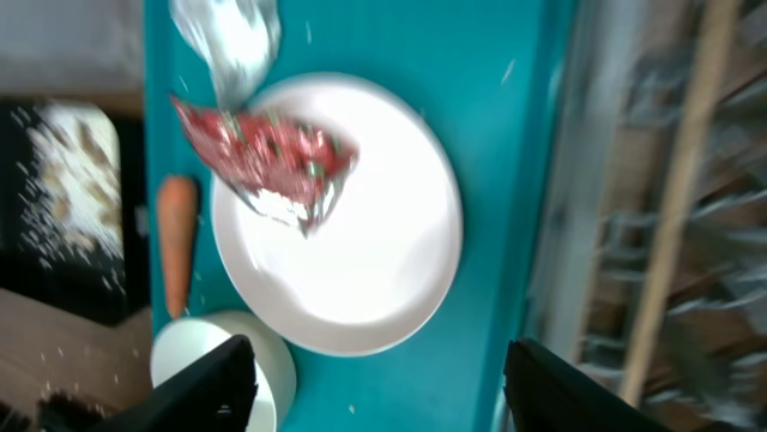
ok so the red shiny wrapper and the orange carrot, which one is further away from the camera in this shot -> The orange carrot.
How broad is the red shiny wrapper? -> Around 2.4 inches.
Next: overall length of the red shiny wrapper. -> Around 4.5 inches.
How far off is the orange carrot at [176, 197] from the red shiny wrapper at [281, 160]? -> Around 4.4 inches.
